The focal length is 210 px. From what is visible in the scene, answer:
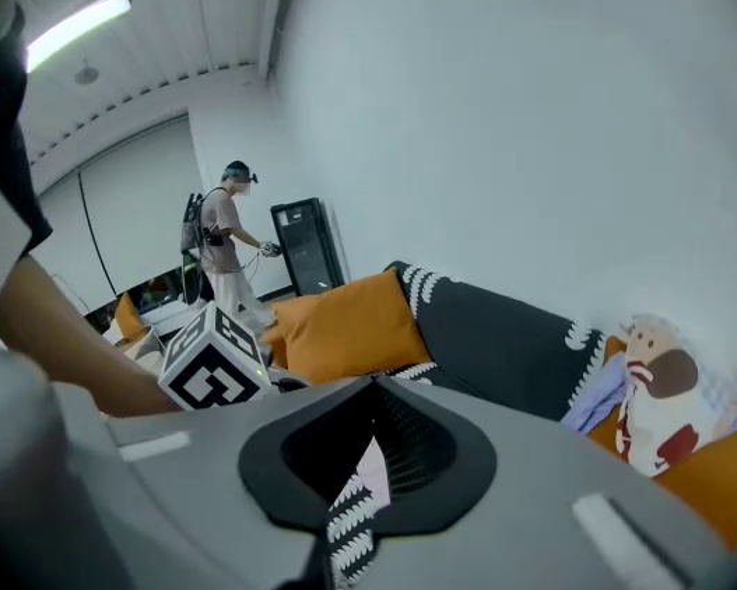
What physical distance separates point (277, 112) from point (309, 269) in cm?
190.6

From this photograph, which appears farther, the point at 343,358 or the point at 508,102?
the point at 343,358

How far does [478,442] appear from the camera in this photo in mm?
54

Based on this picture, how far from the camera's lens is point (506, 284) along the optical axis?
0.49 m

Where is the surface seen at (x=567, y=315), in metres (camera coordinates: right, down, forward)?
(0.440, 0.053, 0.364)

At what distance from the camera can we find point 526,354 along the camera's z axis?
0.42 metres

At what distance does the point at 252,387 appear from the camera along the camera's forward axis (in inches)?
5.88

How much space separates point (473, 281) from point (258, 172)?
243.5 centimetres

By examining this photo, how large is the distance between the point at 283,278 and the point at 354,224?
1.64 m

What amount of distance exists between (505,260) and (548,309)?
0.16 m

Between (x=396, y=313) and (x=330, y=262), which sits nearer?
(x=396, y=313)

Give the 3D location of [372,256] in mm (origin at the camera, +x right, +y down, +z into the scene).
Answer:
(23, -215, 1168)

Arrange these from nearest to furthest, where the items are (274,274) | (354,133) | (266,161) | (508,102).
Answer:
(508,102) → (354,133) → (266,161) → (274,274)

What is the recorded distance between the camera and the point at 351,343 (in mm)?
700

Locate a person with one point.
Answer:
(227,250)

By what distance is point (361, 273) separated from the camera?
1416 millimetres

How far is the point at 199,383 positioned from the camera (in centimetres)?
13.2

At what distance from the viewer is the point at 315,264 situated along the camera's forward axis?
1.64 meters
